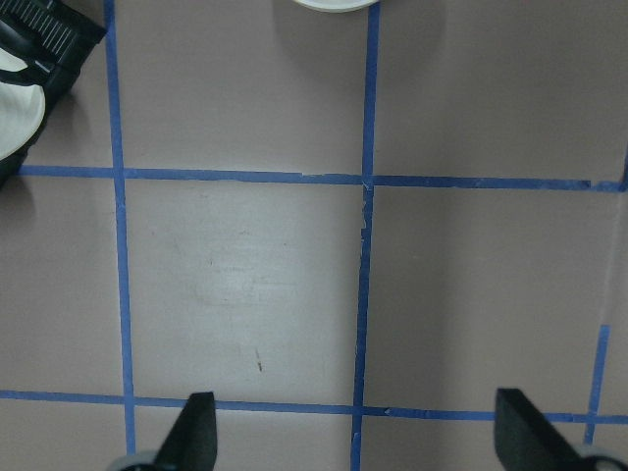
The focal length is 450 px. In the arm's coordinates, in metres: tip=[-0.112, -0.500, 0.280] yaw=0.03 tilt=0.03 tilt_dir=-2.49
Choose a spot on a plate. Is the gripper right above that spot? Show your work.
Plate: pixel (23, 103)
Where the gripper would land: (339, 256)
Offset right in the picture ≈ -0.276 m
Offset up in the picture ≈ 0.148 m
Picture right, in the arm's axes = (cos(yaw), sin(yaw)) = (cos(0.03), sin(0.03)) = (1.000, 0.030)
Picture up, in the arm's axes = (-sin(yaw), cos(yaw)) = (-0.030, 1.000)
Move = offset right × picture right + offset up × picture up = -0.276 × (1.000, 0.030) + 0.148 × (-0.030, 1.000) = (-0.280, 0.140) m
Goal = tip + move = (-0.112, -0.500) + (-0.280, 0.140) = (-0.392, -0.360) m
Distance to move = √((-0.280)² + 0.140²) = 0.313 m
Lined up (within 0.02 m)? 0.313 ≥ 0.02, so no
